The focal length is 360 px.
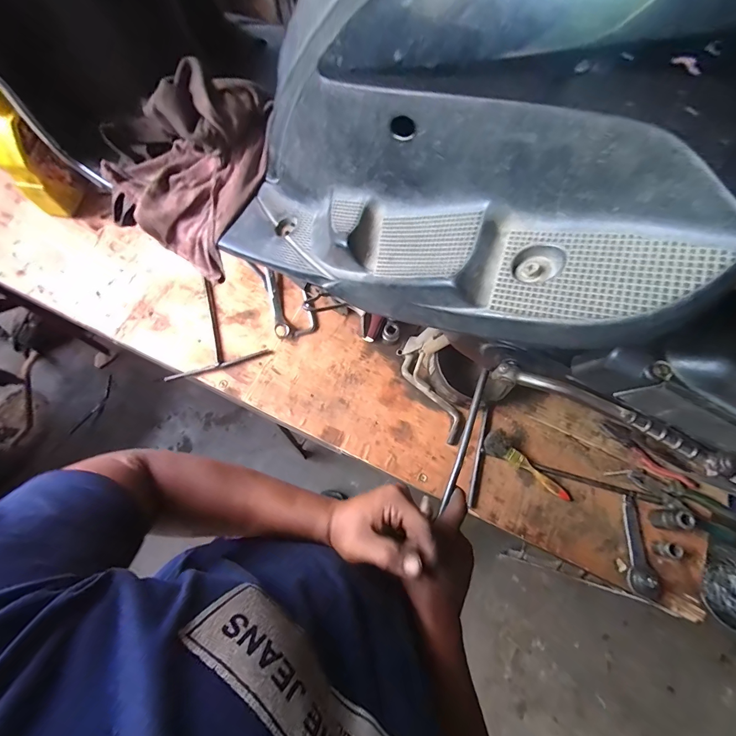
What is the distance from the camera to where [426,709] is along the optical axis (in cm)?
26.4

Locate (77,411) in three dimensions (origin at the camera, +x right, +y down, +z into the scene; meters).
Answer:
(-1.011, 0.154, 1.259)

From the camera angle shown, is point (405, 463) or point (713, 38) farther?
point (405, 463)

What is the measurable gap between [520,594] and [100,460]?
1293 mm

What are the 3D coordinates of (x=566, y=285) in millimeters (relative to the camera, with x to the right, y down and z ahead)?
(119, -49, 218)

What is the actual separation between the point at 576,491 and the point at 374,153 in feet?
1.963

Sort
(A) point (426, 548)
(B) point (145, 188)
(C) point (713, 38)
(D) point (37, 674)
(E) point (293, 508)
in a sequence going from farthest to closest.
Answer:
(B) point (145, 188), (E) point (293, 508), (A) point (426, 548), (D) point (37, 674), (C) point (713, 38)

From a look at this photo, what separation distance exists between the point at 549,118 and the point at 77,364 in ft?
5.170

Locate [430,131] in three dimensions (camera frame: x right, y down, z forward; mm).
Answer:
(41, -153, 236)

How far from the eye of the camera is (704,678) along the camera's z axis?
1.141m

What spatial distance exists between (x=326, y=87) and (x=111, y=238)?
0.640 metres

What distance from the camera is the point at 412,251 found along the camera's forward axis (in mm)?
285

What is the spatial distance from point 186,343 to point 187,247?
24.3 cm

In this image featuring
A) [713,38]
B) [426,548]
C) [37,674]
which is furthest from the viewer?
[426,548]

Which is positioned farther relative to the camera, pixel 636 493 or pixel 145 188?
pixel 636 493

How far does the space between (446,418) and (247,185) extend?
46.7cm

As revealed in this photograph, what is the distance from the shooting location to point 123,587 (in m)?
0.200

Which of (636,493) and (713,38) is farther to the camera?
(636,493)

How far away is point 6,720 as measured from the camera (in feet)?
0.454

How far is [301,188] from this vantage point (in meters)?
0.392

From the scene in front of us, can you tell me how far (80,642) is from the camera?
169mm

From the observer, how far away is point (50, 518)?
234 millimetres

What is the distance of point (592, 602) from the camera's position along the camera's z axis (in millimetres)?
1155
